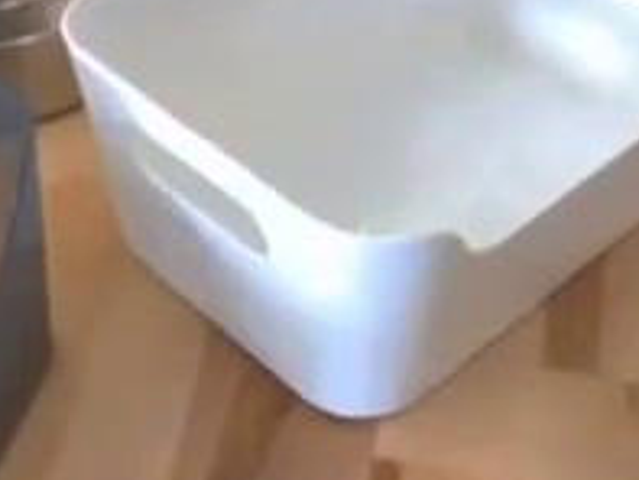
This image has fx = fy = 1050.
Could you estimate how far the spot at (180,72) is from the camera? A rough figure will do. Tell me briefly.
14 inches, roughly.
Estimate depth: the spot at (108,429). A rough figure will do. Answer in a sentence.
It's about 12 inches away.
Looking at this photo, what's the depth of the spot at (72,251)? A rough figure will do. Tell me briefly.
14 inches, roughly.
